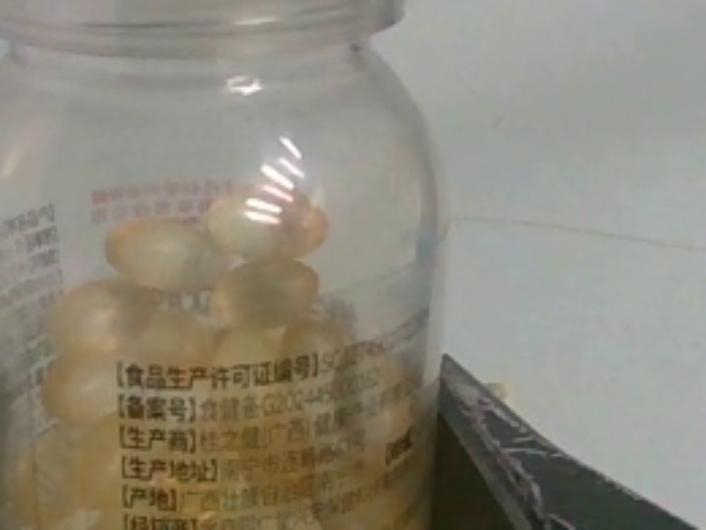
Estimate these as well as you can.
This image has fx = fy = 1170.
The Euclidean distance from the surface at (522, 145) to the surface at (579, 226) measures 4 cm.
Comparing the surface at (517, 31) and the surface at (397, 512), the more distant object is the surface at (517, 31).
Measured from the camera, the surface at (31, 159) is 10 cm away.
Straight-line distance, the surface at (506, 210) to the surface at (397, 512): 31 cm.
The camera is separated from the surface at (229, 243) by 10 cm.
